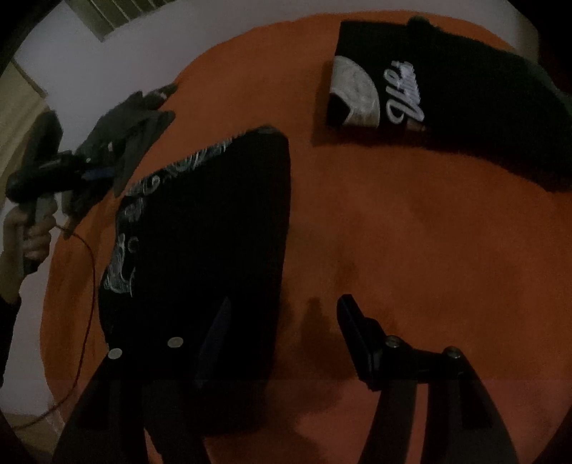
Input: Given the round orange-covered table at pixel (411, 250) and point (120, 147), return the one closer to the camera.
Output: the round orange-covered table at pixel (411, 250)
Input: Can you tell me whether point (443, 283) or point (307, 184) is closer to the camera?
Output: point (443, 283)
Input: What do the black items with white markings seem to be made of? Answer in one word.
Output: Fabric
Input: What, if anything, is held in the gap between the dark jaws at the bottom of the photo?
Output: Nothing
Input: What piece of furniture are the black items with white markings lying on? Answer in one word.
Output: Table
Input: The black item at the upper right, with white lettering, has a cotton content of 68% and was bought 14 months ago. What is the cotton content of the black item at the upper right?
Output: 68%
